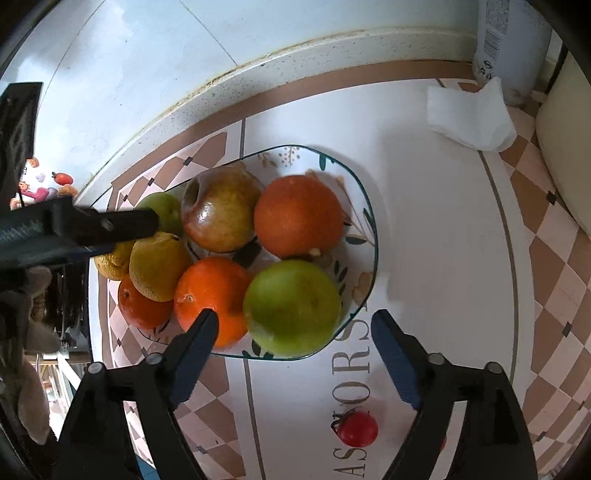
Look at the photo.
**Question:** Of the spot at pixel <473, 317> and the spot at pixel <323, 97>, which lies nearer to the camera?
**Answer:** The spot at pixel <473, 317> is closer to the camera.

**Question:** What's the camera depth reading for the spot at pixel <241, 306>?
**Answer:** Maybe 137 millimeters.

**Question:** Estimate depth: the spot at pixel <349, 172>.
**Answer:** 141 millimeters or so.

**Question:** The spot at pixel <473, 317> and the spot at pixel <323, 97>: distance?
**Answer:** Close to 241 millimeters.

